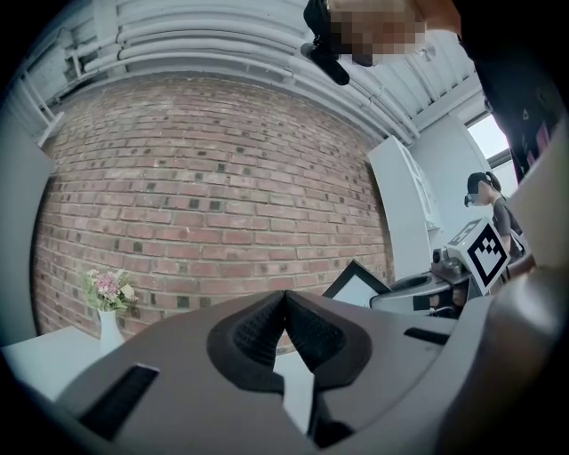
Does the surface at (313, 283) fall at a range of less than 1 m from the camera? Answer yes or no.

yes

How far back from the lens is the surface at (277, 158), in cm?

67.4 cm

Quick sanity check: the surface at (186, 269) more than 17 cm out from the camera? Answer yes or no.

yes

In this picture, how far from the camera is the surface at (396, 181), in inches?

30.4 in

